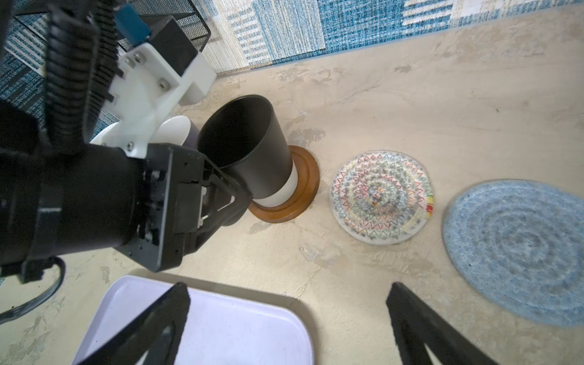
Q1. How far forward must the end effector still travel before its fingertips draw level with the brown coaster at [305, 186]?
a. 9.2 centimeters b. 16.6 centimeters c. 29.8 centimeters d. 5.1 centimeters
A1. b

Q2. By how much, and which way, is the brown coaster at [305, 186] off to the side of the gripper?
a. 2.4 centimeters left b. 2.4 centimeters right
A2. b

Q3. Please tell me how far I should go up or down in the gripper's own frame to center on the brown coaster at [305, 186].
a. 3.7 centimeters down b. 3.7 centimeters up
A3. a

